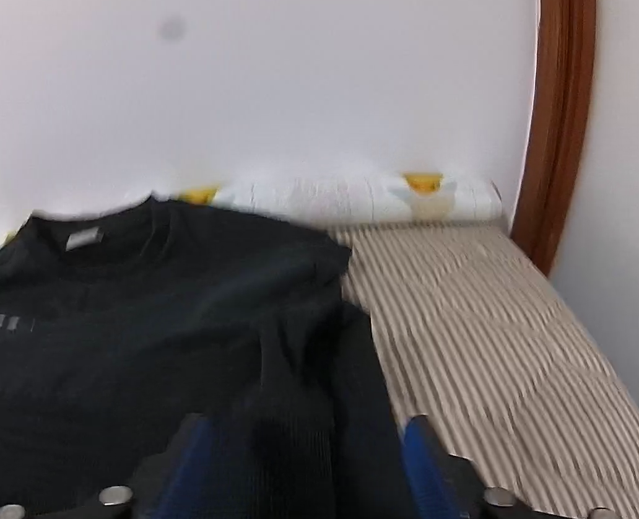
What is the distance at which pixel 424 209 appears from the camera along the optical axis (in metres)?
0.421

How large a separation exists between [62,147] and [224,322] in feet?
1.053

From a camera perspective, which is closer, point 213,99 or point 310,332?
point 310,332

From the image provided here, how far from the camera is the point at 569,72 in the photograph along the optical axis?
14.27 inches

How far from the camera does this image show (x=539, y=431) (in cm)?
19.7

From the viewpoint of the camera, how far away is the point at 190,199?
0.391m

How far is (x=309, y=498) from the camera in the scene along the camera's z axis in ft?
0.513

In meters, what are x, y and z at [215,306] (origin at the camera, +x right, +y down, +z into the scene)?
(-0.080, 0.035, 0.288)

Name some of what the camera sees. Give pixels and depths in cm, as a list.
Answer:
- black short-sleeved knit shirt [127,360]: 24.3 cm
- striped bed [516,348]: 25.7 cm

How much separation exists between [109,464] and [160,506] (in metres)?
0.151

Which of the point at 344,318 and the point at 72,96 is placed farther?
the point at 72,96

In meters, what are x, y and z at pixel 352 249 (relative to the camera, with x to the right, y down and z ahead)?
(0.028, -0.009, 0.335)

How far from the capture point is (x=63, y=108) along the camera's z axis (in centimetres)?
35.2

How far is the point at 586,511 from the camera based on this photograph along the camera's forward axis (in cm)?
14.6

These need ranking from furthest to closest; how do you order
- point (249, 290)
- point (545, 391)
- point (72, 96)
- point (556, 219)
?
point (556, 219)
point (72, 96)
point (249, 290)
point (545, 391)

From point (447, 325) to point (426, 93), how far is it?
286 millimetres

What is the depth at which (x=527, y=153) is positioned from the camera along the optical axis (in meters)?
0.459

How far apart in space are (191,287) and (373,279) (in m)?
0.154
